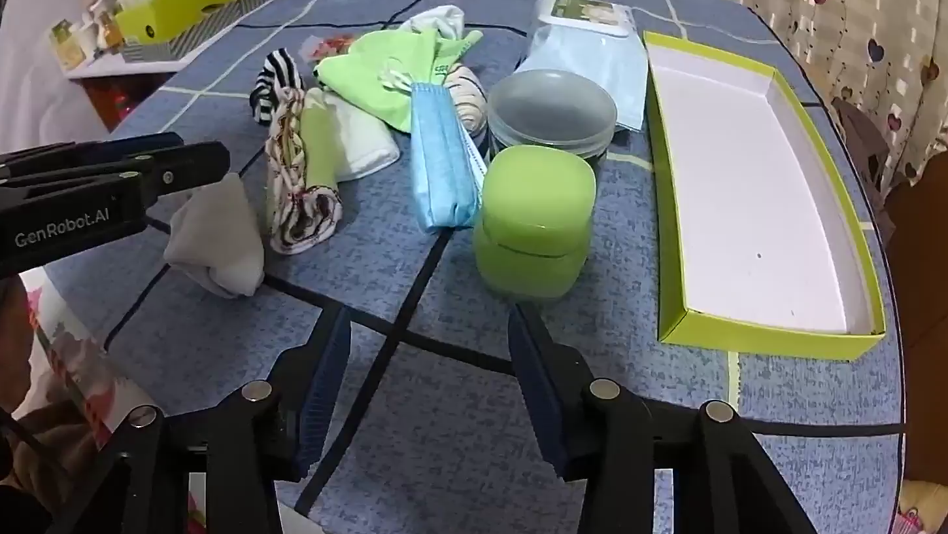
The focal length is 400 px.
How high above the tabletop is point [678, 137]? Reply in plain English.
Relative to the tabletop, the height of point [678, 137] is 0.0 cm.
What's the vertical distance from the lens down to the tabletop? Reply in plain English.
The camera is 17.7 cm above the tabletop.
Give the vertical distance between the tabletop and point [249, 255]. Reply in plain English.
Measured up from the tabletop, point [249, 255] is at 2.8 cm.
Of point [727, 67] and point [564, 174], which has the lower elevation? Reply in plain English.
The one that's lower is point [727, 67].
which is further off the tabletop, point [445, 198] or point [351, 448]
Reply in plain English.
Of point [445, 198] and point [351, 448], point [445, 198] is higher.
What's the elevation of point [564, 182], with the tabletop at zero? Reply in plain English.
Relative to the tabletop, the height of point [564, 182] is 5.8 cm.
